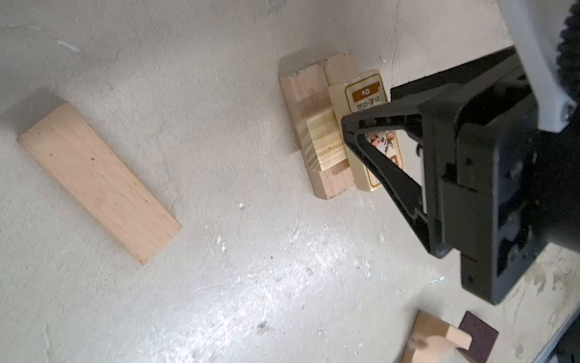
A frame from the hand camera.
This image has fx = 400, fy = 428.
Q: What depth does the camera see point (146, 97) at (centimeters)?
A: 20.9 cm
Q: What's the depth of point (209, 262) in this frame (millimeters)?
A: 233 mm
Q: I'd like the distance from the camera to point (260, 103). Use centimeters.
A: 23.7 cm
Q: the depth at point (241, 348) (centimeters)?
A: 24.6 cm
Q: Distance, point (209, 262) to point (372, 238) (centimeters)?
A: 11.5 cm
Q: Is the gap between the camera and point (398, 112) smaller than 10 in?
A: yes
